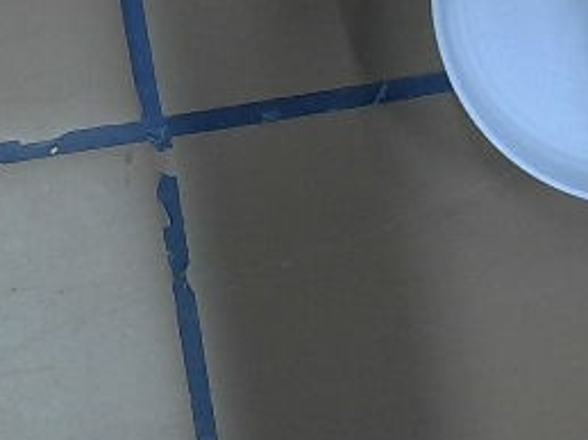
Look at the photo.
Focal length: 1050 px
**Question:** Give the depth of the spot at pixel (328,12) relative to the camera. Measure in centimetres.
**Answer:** About 48.0 cm

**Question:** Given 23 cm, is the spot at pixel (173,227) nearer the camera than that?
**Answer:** No

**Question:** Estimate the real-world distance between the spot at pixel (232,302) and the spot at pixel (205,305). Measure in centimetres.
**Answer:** About 1.3 cm

